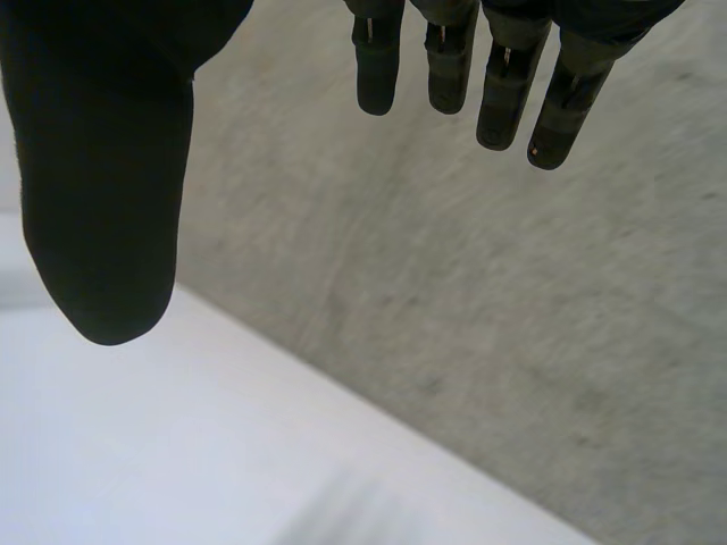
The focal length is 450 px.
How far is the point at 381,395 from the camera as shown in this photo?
26.43 inches

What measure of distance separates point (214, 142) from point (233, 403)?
453 millimetres

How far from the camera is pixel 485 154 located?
2.018ft

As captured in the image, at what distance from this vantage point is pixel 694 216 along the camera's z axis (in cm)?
53.3

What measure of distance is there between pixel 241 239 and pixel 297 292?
137mm

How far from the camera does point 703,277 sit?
531 mm

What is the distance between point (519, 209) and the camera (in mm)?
601

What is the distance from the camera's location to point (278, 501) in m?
0.439

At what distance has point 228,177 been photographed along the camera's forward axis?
2.490 feet

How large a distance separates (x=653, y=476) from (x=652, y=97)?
47.0 cm

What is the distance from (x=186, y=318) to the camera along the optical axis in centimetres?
69.9

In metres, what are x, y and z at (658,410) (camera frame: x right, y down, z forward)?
(0.370, 0.176, 0.549)

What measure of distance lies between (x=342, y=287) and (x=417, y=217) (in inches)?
6.17

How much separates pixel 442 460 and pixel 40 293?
1.953 ft

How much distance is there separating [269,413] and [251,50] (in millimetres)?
577

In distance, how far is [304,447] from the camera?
52.5 centimetres

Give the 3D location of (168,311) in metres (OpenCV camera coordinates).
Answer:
(-0.298, 0.067, 0.697)

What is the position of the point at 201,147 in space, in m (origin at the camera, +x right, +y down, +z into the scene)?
(-0.275, -0.212, 0.778)
